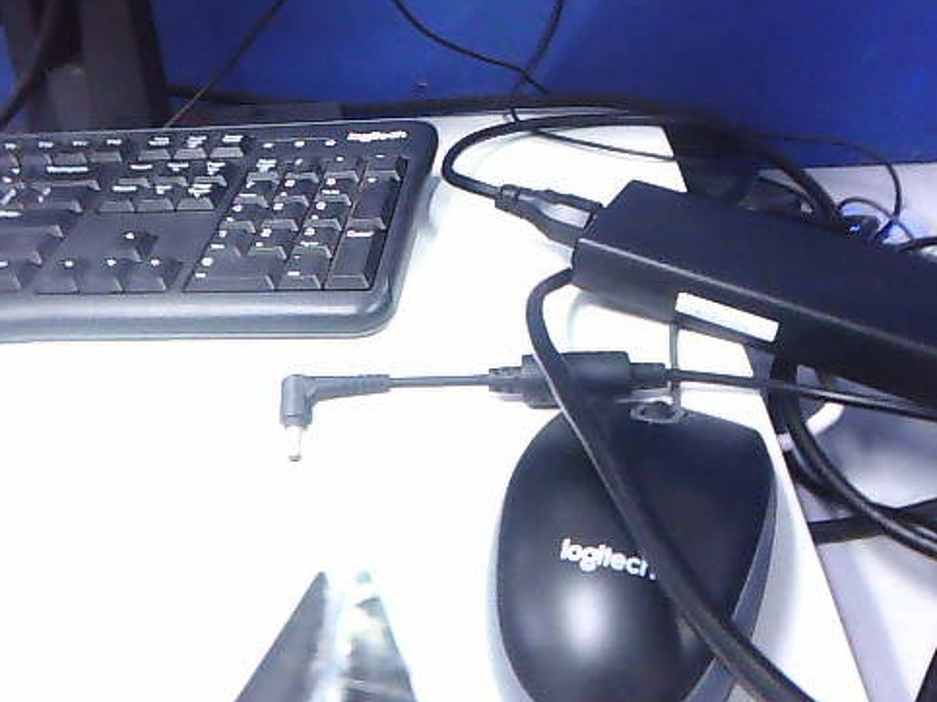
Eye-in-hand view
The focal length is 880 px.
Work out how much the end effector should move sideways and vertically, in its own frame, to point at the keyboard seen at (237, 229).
The gripper should go 7.6 centimeters to the left and 11.3 centimeters down.
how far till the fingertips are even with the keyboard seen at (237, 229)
Approx. 25.9 centimeters.
